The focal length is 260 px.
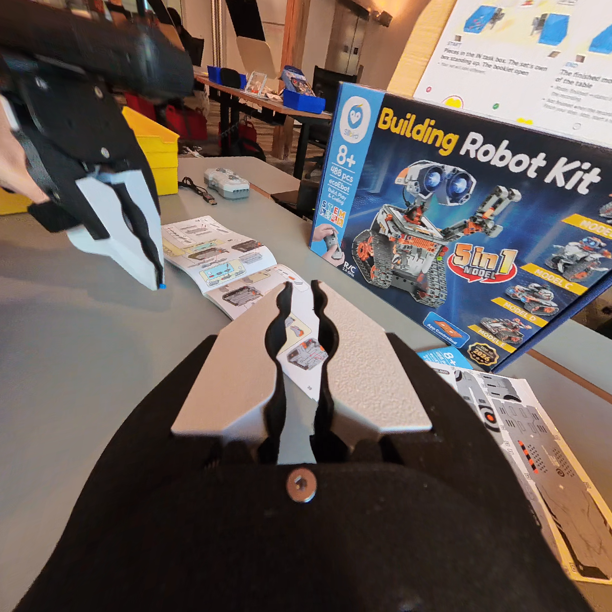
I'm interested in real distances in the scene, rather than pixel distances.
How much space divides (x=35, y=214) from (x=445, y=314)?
0.396 m

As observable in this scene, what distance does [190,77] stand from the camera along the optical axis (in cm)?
16.3

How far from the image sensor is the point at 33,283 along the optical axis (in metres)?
0.278

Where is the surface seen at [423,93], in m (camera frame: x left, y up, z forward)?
(-0.159, 0.287, 0.346)

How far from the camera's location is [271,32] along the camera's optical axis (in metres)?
4.905

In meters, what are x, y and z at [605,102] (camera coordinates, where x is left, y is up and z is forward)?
(-0.316, 0.214, 0.270)

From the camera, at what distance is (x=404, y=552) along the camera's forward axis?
4.2cm

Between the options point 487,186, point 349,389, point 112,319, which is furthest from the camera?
point 112,319

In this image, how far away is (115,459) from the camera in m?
0.058

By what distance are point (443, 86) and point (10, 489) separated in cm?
56.6

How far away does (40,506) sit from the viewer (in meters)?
0.155

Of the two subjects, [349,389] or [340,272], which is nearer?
[349,389]

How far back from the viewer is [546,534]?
0.633 ft

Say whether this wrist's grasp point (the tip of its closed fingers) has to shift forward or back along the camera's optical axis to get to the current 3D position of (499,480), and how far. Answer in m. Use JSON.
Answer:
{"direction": "back", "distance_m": 0.099}

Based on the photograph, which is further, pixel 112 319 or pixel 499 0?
pixel 499 0

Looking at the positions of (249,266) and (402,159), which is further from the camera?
(249,266)

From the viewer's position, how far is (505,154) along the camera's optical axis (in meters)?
0.221

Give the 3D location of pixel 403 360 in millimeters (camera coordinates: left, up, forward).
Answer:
(-32, -18, 83)

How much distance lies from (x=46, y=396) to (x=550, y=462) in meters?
0.433

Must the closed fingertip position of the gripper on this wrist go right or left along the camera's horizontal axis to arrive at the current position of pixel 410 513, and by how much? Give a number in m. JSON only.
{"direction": "right", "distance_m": 0.020}

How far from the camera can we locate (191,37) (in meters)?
3.212

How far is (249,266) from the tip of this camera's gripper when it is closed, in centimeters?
22.5

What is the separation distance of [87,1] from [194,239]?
4.873m

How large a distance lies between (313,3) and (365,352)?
6.947m

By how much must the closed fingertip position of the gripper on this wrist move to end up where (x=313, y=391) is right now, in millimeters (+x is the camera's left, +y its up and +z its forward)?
(-9, -95, 92)

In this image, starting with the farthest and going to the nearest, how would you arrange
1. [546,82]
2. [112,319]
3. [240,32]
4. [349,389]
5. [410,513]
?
[240,32]
[546,82]
[112,319]
[349,389]
[410,513]
